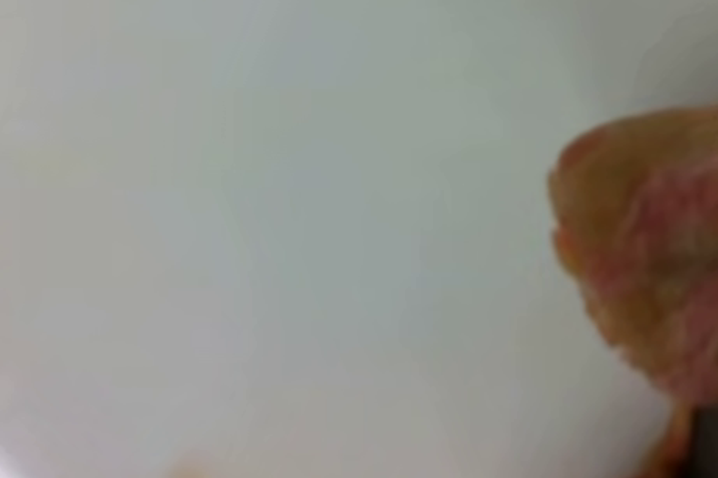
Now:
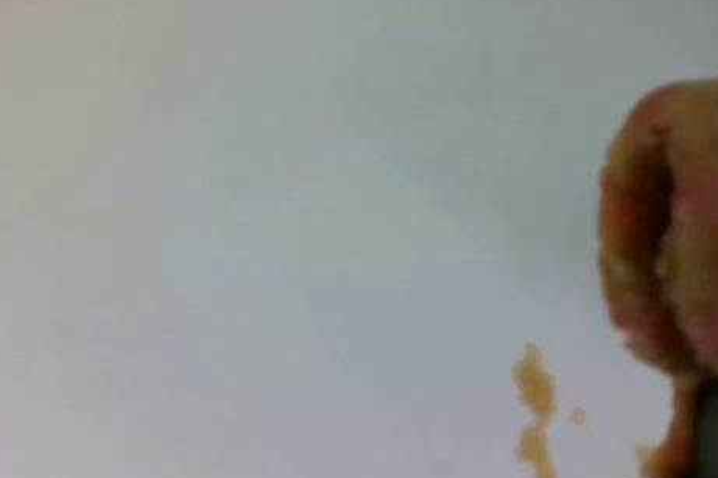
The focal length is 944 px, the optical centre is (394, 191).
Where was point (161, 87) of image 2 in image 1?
out of view
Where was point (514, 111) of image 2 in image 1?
out of view
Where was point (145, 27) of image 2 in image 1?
out of view
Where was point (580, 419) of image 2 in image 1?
out of view
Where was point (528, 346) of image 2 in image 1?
out of view
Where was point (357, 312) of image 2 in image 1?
out of view
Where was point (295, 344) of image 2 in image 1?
out of view
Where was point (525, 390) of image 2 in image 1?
out of view
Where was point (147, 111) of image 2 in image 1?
out of view
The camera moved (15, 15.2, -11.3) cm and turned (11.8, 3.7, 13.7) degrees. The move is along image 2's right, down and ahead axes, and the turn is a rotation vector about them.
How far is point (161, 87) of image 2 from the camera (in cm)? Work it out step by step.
Same point in image 1: out of view, so can't triangulate
Depth by eye ≈ 22.0 cm
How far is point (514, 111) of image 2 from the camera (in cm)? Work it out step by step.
Same point in image 1: out of view, so can't triangulate
Depth by eye ≈ 21.4 cm
